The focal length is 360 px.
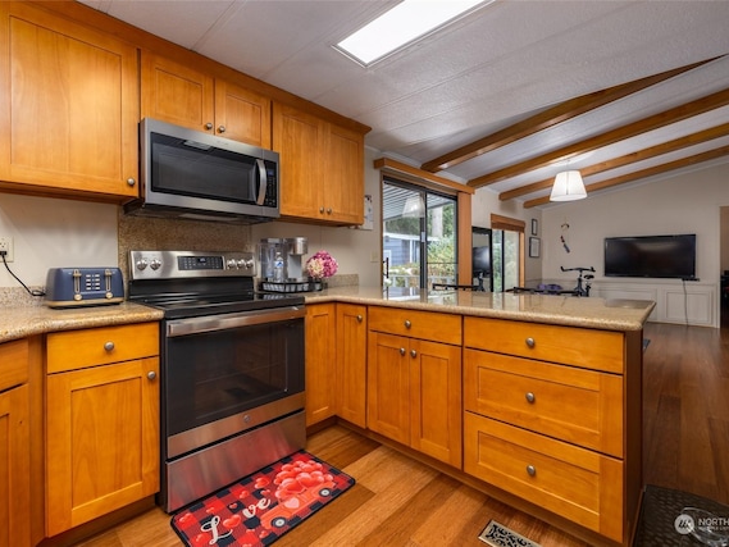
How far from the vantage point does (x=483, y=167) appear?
4465 mm

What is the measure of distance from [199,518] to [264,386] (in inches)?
22.8

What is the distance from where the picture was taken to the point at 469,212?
4745 mm

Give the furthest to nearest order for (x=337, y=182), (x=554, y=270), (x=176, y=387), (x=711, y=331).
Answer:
(x=554, y=270) → (x=711, y=331) → (x=337, y=182) → (x=176, y=387)

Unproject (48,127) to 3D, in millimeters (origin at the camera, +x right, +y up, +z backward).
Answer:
(-1252, 578, -1398)

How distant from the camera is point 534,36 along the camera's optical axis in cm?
171

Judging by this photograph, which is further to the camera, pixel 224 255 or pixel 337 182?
pixel 337 182

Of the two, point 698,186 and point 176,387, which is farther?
point 698,186

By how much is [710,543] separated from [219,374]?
6.62 feet

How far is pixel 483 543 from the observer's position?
134cm

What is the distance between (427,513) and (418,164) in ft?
10.5

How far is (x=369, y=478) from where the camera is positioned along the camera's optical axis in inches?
68.3

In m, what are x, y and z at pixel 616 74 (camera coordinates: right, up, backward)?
(1.45, 1.14, -2.07)

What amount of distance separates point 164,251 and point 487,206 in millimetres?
4841

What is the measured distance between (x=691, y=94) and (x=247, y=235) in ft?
12.8

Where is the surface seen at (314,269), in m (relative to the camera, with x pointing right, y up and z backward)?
(-0.34, 0.03, -2.44)

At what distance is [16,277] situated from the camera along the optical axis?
1536 millimetres

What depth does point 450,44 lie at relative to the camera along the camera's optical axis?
5.74ft

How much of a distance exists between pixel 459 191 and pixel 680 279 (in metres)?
4.70

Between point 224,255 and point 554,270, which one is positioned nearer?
point 224,255

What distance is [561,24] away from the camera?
5.38ft

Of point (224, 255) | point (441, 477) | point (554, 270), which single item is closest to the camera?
point (441, 477)

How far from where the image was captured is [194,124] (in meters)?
1.79
